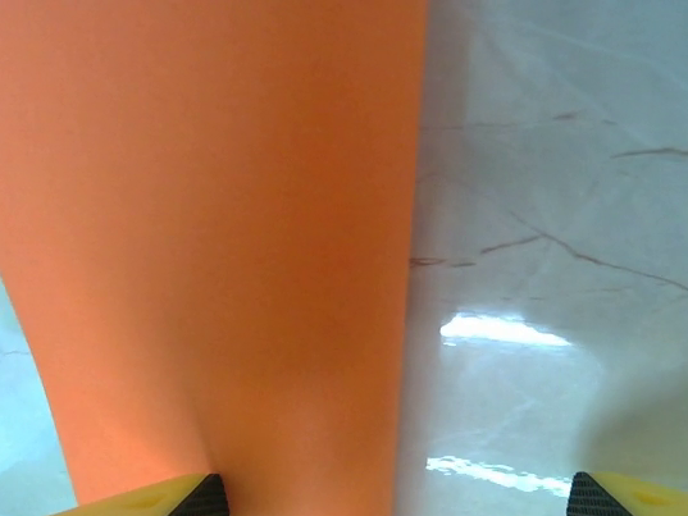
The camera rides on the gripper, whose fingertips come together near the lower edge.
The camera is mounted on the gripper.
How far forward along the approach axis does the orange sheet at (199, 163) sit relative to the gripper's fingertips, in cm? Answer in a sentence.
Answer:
The approach-axis offset between the TCP and the orange sheet at (199, 163) is 0.9 centimeters.
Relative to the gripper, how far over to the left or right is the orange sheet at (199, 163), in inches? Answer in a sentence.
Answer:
Seen from the wrist camera, the orange sheet at (199, 163) is offset from the fingertips by 1.2 inches to the left.
